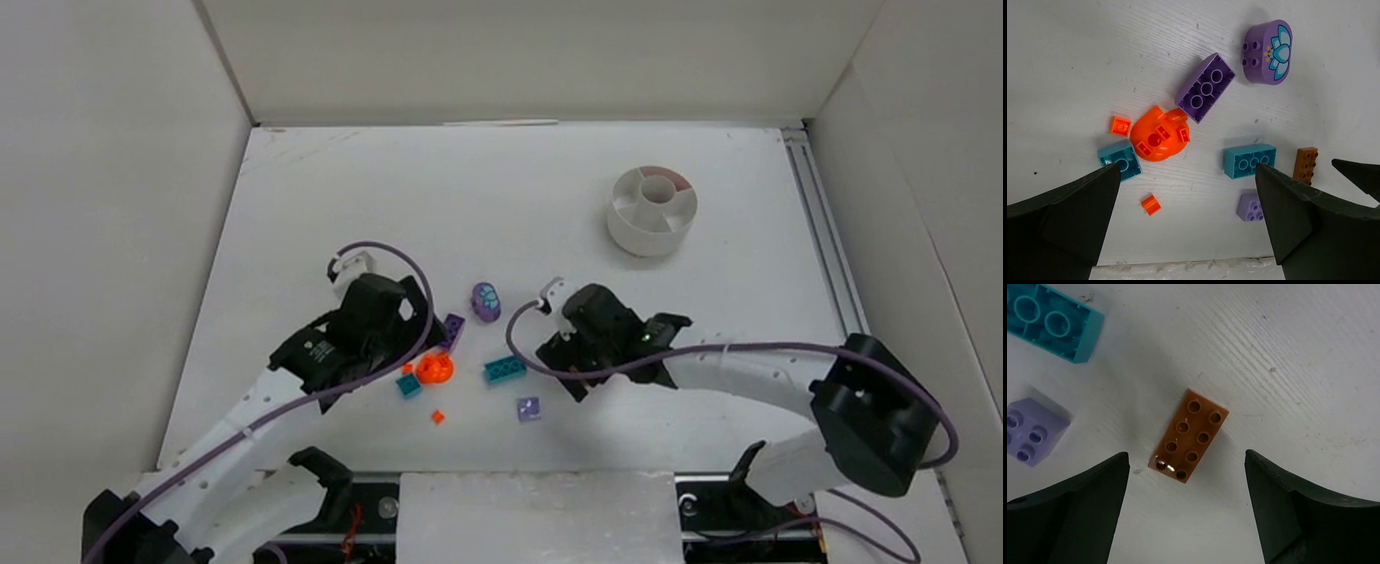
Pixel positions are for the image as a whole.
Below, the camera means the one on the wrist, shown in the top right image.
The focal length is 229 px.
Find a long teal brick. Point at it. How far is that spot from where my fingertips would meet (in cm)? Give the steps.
Where the fingertips would meet: at (1186, 168), depth ~ 14.9 cm
Long teal brick: at (1250, 159), depth ~ 27.4 cm
Ahead = object depth - fingertip depth = 27.4 - 14.9 = 12.5 cm
Right of the fingertips ~ 7.3 cm
Down from the fingertips ~ 0.3 cm
Straight-line distance = sqrt(ahead**2 + right**2 + down**2) = sqrt(12.5**2 + 7.3**2 + 0.3**2) = 14.5 cm
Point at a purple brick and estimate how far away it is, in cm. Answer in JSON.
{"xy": [1204, 87], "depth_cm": 22.9}
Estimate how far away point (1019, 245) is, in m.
0.066
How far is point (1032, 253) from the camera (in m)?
0.071
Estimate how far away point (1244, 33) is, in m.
0.245
